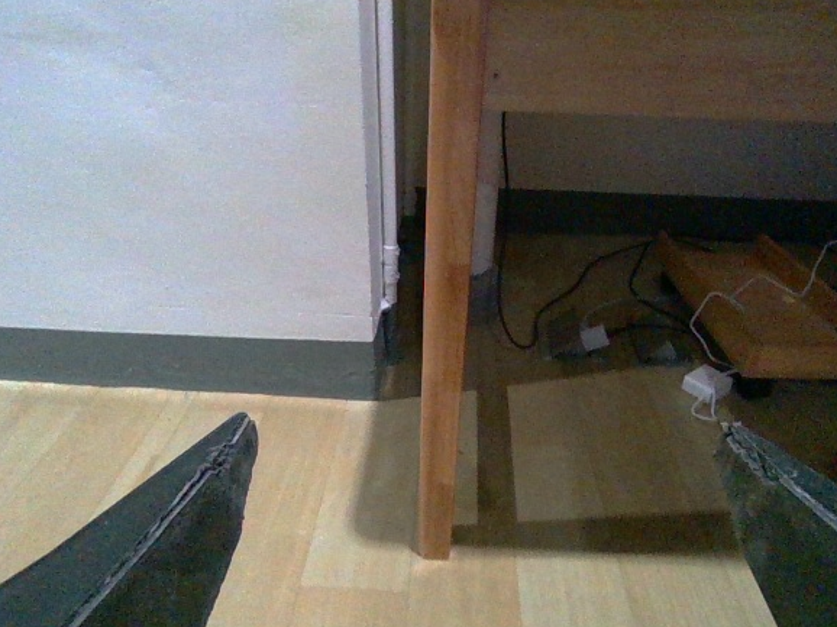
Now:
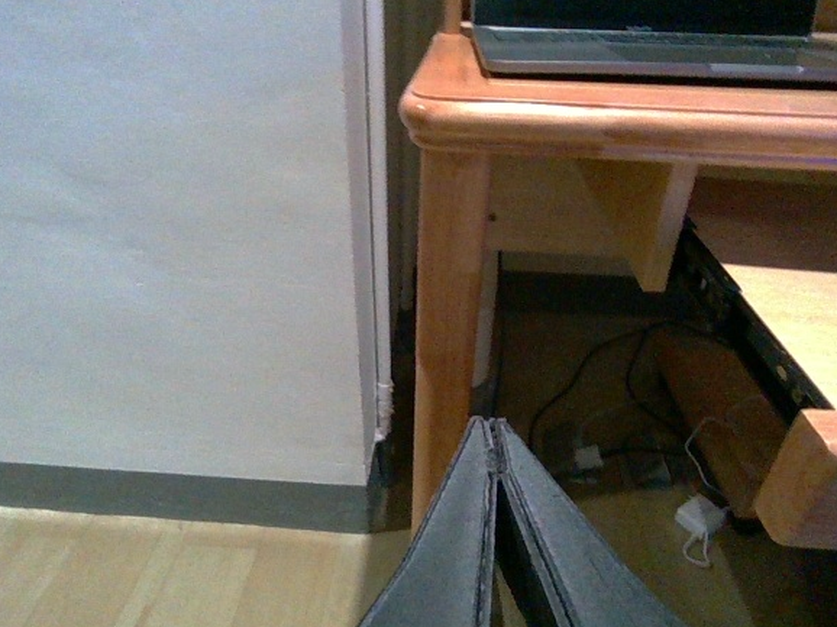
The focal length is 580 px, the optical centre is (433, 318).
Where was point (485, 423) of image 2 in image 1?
on the gripper
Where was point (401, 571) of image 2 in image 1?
on the gripper
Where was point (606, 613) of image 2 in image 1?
on the gripper
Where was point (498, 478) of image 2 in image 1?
on the gripper
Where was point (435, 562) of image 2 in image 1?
on the gripper
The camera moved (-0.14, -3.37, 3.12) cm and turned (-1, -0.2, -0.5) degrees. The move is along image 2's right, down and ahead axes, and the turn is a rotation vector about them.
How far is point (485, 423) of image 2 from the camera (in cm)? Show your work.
Same point in image 1: it moves with the camera, so can't triangulate
Depth by eye ≈ 9.6 cm
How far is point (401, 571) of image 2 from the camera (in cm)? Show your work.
Same point in image 1: it moves with the camera, so can't triangulate
Depth by eye ≈ 6.6 cm
